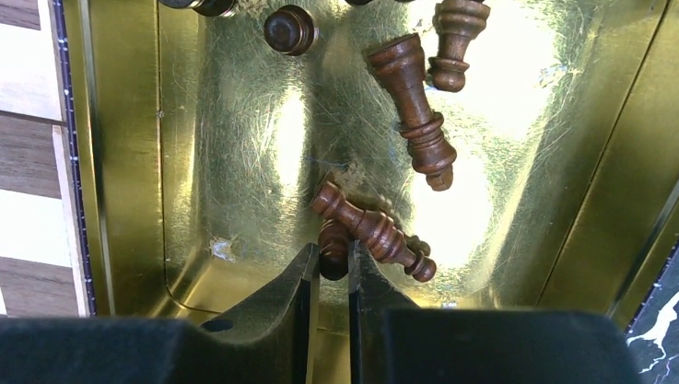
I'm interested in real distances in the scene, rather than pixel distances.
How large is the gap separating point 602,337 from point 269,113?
0.135m

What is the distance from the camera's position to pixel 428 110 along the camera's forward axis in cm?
13.6

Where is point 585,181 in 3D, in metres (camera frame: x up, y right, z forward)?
(0.004, 0.097, 0.153)

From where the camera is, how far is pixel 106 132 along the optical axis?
0.117 meters

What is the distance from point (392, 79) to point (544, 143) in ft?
0.215

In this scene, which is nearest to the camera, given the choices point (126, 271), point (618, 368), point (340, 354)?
point (618, 368)

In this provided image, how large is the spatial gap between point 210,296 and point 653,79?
0.633 ft

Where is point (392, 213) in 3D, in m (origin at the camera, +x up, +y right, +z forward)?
(-0.009, 0.022, 0.163)

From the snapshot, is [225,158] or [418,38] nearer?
[418,38]

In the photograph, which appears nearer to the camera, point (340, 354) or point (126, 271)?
point (126, 271)

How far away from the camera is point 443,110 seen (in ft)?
0.481

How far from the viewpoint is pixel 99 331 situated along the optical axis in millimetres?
34

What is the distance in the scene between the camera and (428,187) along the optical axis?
6.22 inches

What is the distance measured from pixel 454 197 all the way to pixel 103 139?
0.402ft

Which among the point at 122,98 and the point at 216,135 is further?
the point at 216,135

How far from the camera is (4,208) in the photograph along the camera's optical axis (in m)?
0.150

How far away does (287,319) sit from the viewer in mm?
78

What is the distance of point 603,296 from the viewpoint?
0.437 ft

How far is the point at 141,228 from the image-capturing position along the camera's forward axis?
0.496 ft

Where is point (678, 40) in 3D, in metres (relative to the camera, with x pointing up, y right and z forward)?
(0.048, 0.107, 0.122)

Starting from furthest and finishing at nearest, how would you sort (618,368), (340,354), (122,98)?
1. (340,354)
2. (122,98)
3. (618,368)

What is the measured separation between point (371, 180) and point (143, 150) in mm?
84
